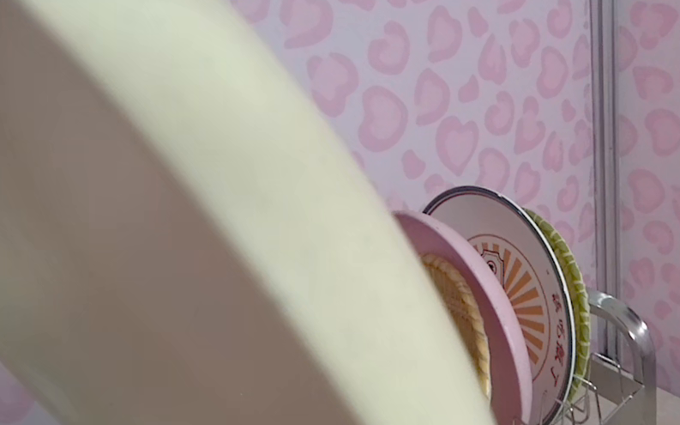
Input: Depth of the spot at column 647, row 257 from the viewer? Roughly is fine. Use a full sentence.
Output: The distance from the camera to the spot at column 647, row 257 is 0.90 m.
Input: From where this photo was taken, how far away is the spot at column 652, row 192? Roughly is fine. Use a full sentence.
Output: The camera is separated from the spot at column 652, row 192 by 0.85 m.
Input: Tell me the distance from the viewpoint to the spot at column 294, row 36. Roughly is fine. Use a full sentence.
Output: The estimated depth of the spot at column 294, row 36 from the camera is 0.63 m.
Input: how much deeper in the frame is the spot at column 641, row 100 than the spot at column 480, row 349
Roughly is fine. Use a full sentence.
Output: Relative to the camera, the spot at column 641, row 100 is deeper than the spot at column 480, row 349 by 0.45 m.
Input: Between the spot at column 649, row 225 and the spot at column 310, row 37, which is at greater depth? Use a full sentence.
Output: Of the spot at column 649, row 225 and the spot at column 310, row 37, the one farther from the camera is the spot at column 649, row 225.
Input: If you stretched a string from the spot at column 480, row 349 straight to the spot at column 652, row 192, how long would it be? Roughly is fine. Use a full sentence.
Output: Going straight from the spot at column 480, row 349 to the spot at column 652, row 192 covers 0.65 m.
